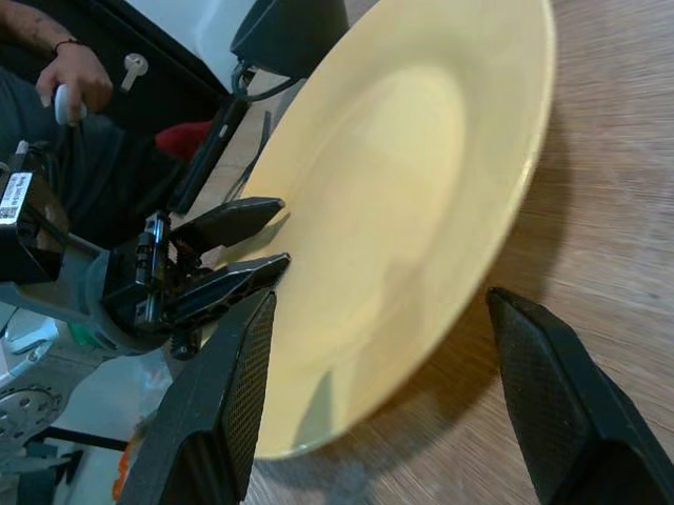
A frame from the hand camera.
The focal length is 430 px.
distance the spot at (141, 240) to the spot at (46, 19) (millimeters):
816
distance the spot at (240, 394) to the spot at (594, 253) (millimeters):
98
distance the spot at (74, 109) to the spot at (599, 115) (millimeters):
803
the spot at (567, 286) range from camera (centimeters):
11.7
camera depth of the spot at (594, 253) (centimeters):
11.5
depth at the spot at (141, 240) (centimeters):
22.4
